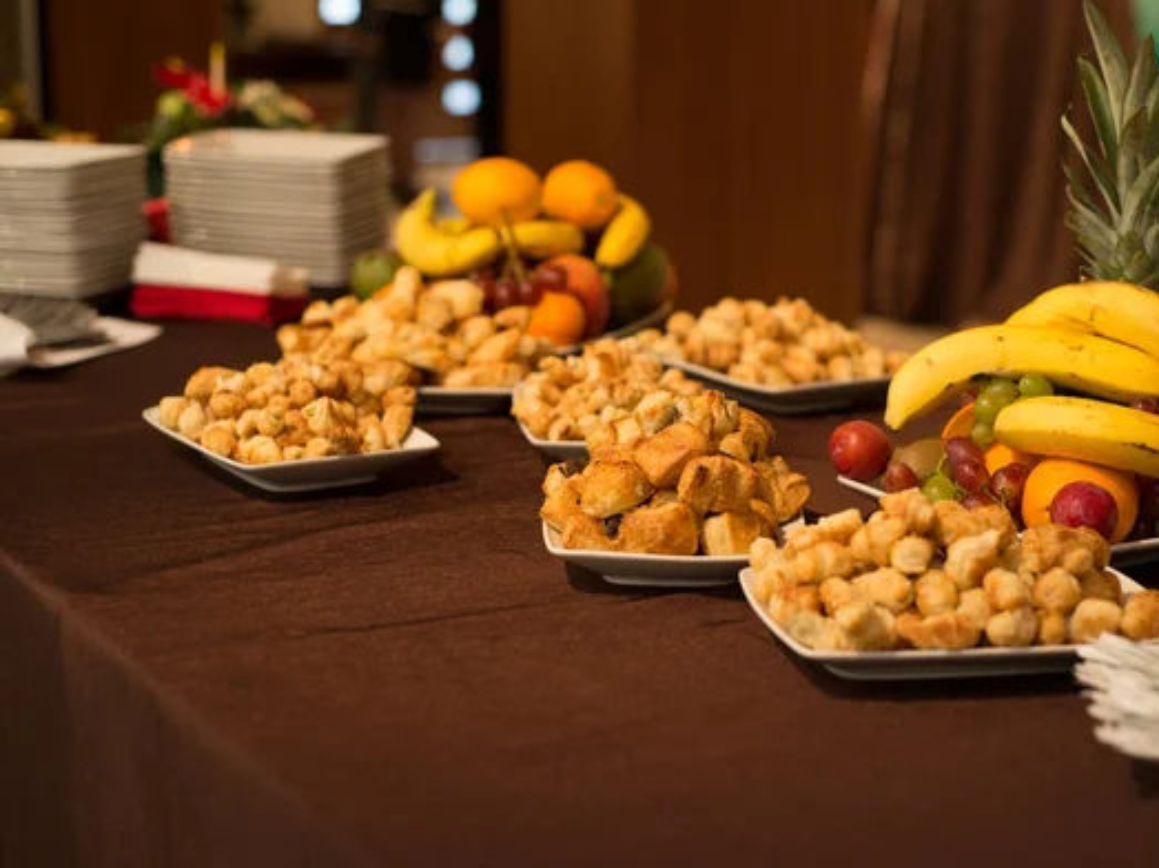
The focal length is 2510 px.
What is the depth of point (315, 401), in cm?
183.6
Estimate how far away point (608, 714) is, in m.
1.423
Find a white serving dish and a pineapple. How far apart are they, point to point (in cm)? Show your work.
White serving dish: at (1155, 543), depth: about 162.3 cm
Pineapple: at (1142, 158), depth: about 169.5 cm
Gap in the image plane: about 25.7 cm
Depth gap = 169.5 - 162.3 = 7.2 cm
Distance = sqrt(gap in the image plane^2 + depth gap^2) = sqrt(25.7^2 + 7.2^2) = 26.7 cm
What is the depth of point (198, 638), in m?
1.530
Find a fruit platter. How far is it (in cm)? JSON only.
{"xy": [1111, 353], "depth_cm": 166.7}
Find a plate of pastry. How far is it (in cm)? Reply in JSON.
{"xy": [945, 592], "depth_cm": 144.2}
